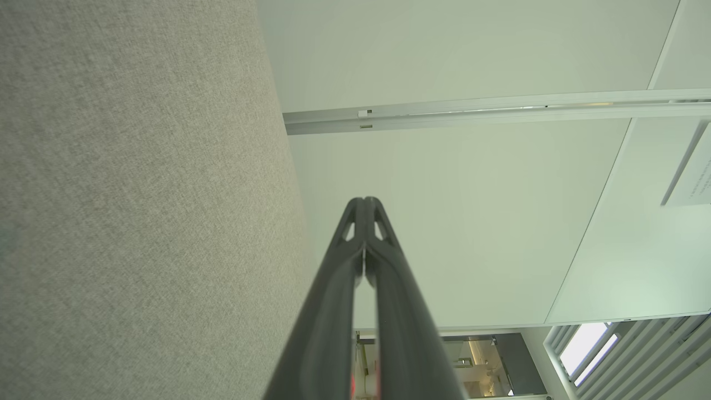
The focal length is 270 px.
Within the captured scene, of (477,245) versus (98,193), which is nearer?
(98,193)

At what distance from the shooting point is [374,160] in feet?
2.675

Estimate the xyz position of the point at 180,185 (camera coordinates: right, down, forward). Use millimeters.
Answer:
(-124, -3, 187)

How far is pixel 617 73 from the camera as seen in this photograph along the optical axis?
2.167 feet

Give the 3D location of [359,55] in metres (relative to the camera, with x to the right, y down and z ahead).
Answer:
(0.003, -0.322, 0.656)

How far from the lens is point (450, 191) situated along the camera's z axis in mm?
865

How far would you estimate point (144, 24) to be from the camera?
6.27 inches

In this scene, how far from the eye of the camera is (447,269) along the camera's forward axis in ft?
3.436

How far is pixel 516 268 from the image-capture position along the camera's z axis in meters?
1.036

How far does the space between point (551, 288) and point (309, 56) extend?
1.237 meters

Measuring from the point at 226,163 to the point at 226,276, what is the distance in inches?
3.94

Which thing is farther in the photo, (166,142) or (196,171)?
(196,171)

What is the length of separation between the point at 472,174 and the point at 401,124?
0.916 ft

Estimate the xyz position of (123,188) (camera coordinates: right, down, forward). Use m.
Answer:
(-0.130, 0.000, 0.146)

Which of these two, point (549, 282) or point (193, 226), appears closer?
point (193, 226)

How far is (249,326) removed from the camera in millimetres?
271

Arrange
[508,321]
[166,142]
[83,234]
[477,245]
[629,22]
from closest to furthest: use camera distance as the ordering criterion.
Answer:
[83,234], [166,142], [629,22], [477,245], [508,321]

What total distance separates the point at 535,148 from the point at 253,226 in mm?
811

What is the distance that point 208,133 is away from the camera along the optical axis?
0.718ft

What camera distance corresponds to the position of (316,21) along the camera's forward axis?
620 mm

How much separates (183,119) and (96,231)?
9.3cm

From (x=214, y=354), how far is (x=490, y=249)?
0.980m

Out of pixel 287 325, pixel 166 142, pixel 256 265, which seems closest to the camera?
pixel 166 142
